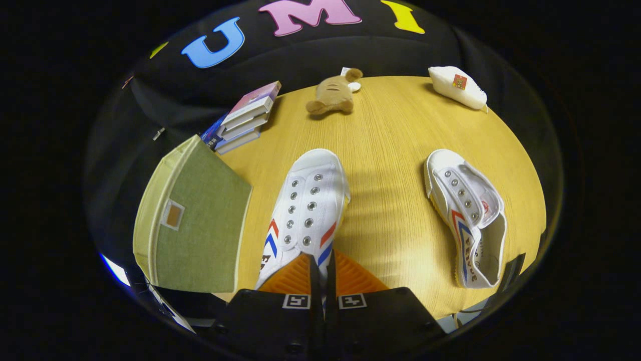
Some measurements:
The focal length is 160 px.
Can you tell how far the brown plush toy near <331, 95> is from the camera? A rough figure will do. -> Roughly 36 centimetres
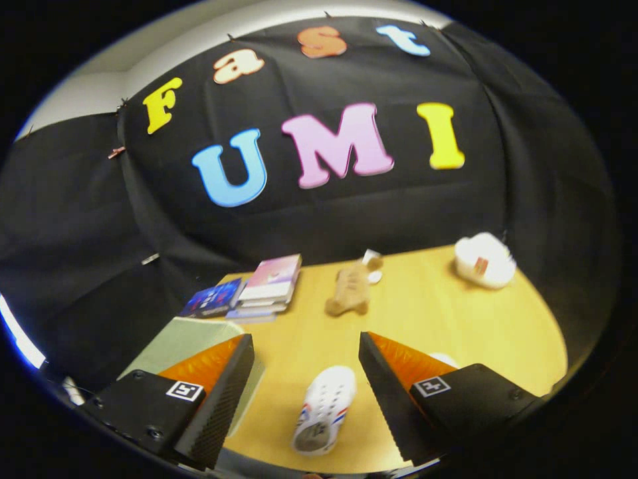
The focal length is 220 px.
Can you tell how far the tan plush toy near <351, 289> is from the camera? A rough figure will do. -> Roughly 57 centimetres
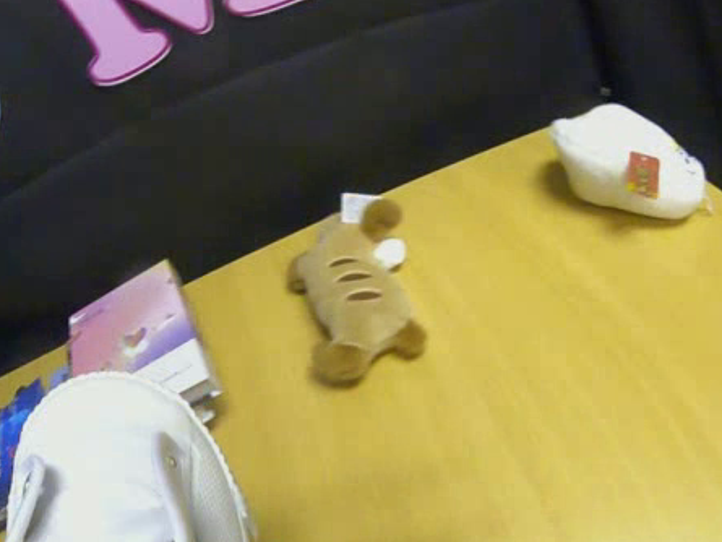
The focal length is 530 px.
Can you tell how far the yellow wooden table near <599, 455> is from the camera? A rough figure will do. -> Roughly 41 centimetres
